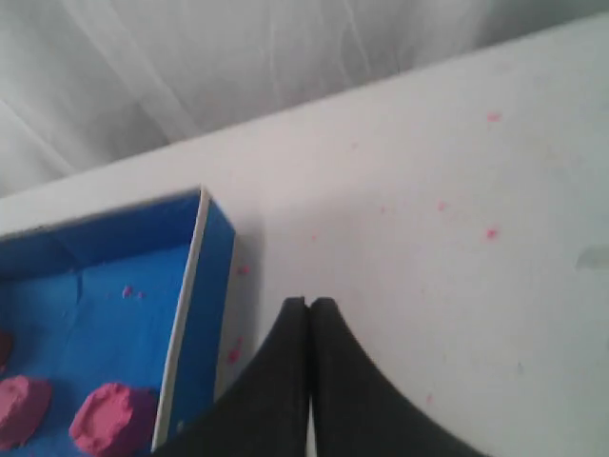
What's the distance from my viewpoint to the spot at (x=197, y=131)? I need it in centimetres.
About 83 cm
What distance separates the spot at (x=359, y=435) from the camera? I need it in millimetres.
About 63 mm
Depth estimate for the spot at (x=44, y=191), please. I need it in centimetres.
About 76 cm
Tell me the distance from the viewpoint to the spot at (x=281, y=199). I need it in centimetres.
About 57 cm
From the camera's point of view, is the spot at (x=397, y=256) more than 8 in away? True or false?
True
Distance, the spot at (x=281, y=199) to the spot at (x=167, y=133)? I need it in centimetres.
About 36 cm
